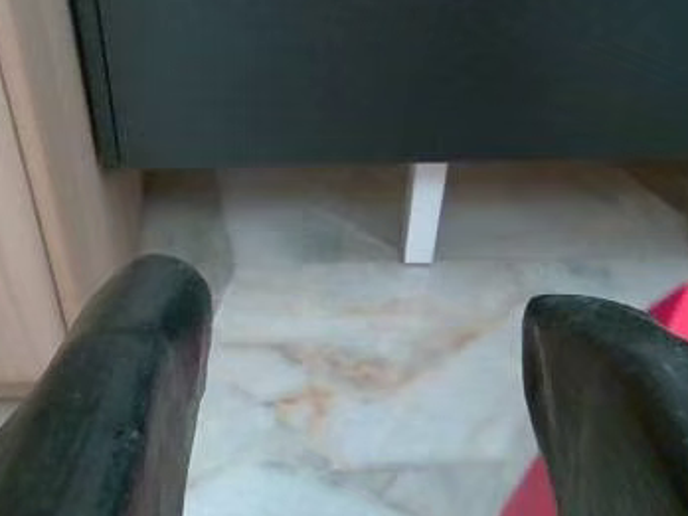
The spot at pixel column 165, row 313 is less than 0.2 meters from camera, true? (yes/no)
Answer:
Yes
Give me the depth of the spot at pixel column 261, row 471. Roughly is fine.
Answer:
0.80 meters
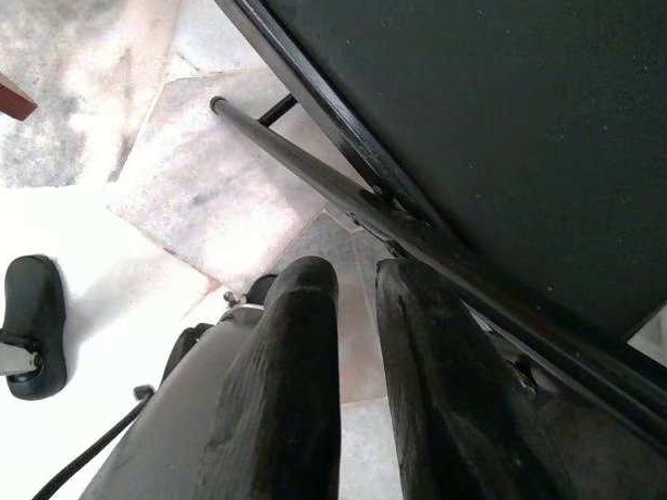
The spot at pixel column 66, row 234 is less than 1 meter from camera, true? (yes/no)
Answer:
Yes
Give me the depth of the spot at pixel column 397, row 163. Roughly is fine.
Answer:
0.25 meters
